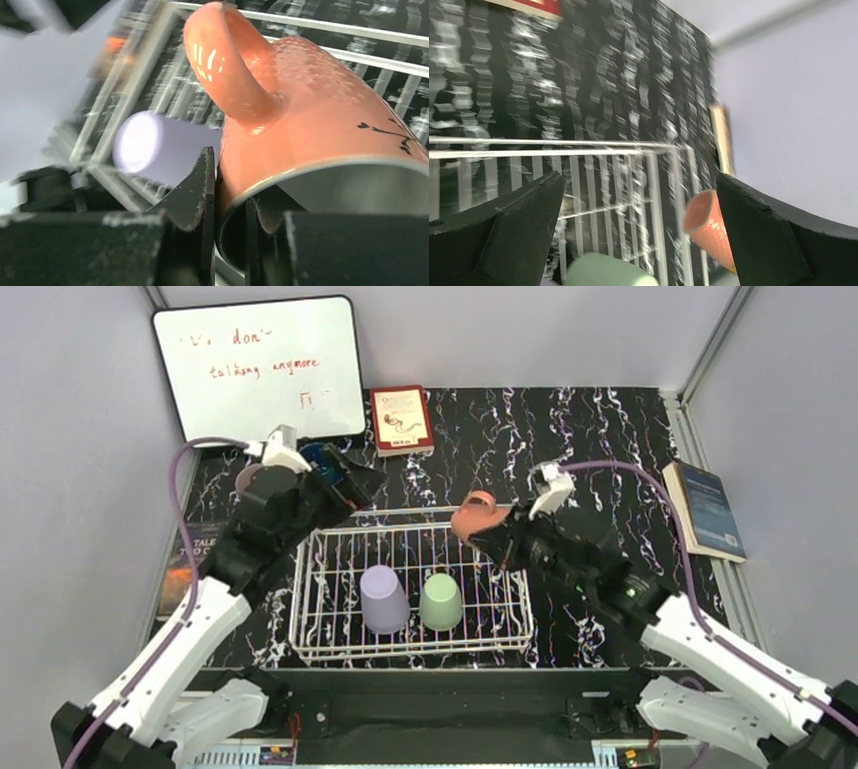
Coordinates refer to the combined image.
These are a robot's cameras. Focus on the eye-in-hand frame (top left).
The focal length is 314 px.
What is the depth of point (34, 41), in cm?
61.9
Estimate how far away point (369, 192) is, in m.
0.128
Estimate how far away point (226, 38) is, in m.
0.089
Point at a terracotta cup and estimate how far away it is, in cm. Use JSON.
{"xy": [312, 122], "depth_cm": 9.1}
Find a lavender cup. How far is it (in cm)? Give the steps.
Location: (156, 150)
Opposite edges: (157, 184), (174, 118)
Apparent size = sqrt((174 - 157)**2 + (184 - 118)**2) = 68 px
Actual size ~ 6.5 cm
Depth = focal length * actual size / apparent size = 314 * 6.5 / 68 = 30.0 cm
